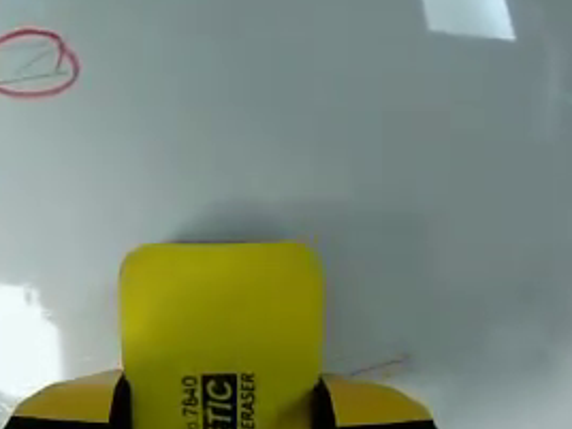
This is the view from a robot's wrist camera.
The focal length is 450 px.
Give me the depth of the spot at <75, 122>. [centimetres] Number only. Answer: 12.8
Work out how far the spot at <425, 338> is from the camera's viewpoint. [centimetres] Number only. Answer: 13.9
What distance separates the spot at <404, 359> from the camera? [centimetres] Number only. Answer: 13.8
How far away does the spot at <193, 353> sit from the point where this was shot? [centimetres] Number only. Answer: 9.4
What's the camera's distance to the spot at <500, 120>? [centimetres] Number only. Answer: 14.6
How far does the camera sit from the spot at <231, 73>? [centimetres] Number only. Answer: 13.4
